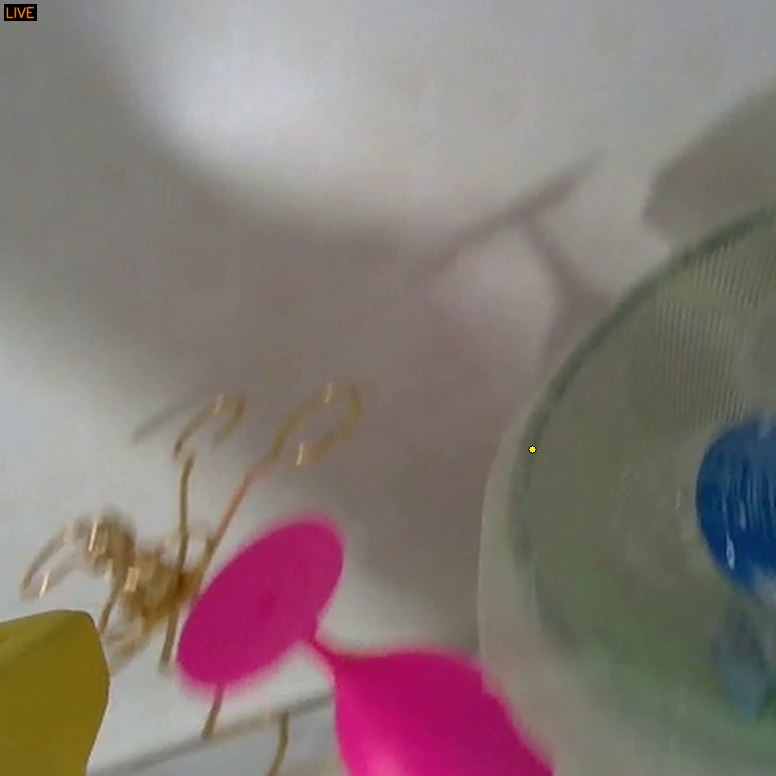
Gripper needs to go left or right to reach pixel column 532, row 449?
Right.

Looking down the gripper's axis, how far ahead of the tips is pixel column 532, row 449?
~7.9in.

